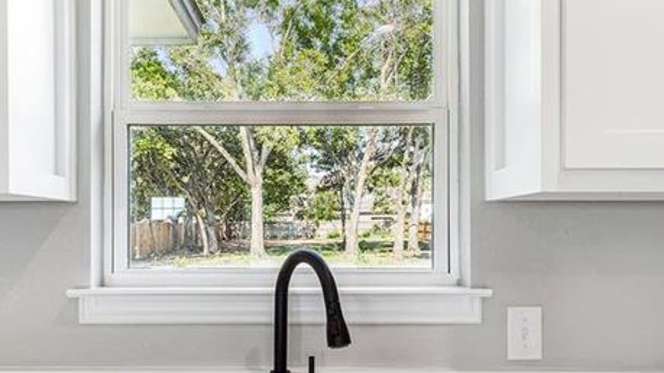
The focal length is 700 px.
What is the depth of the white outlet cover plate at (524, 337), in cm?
157.9
